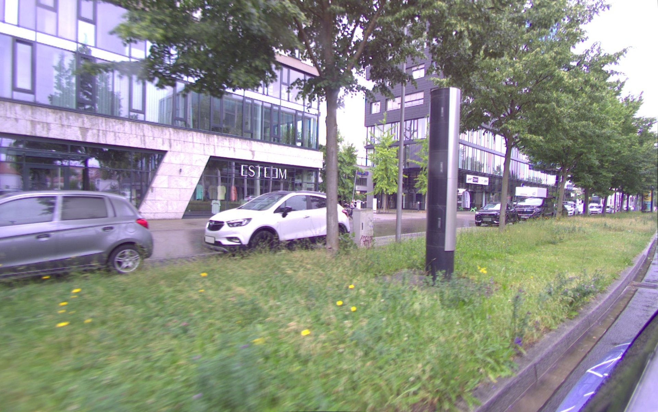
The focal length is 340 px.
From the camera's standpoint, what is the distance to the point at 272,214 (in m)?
8.21

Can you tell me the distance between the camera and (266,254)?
6500 millimetres

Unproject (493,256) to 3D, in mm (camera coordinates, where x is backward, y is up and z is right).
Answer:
(-7687, -1192, 3818)

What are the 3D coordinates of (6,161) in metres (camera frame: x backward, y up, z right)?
(-13.20, 1.51, -12.35)

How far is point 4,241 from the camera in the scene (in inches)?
194

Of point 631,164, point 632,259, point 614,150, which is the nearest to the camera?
point 632,259

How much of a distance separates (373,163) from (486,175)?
593 inches

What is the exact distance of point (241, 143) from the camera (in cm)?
2010

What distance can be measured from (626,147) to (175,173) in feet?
95.1

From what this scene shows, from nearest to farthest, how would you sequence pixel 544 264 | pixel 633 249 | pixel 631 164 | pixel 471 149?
pixel 544 264, pixel 633 249, pixel 631 164, pixel 471 149

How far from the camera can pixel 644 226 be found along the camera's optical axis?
58.3 ft

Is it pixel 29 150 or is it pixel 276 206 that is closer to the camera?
pixel 276 206

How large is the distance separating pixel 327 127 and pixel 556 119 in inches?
366

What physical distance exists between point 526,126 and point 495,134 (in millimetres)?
3067

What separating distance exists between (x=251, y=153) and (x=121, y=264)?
15106 mm

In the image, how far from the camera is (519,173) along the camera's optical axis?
5614 centimetres

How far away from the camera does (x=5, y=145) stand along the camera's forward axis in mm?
13232

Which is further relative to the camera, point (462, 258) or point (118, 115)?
point (118, 115)

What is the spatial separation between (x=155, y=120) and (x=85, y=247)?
13329 mm

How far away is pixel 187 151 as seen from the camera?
58.9 feet

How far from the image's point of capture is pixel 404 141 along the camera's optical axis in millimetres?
10355

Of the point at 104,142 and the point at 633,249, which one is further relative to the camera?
the point at 104,142

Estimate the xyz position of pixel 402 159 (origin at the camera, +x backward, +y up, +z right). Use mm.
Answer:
(-10252, 1225, 2338)
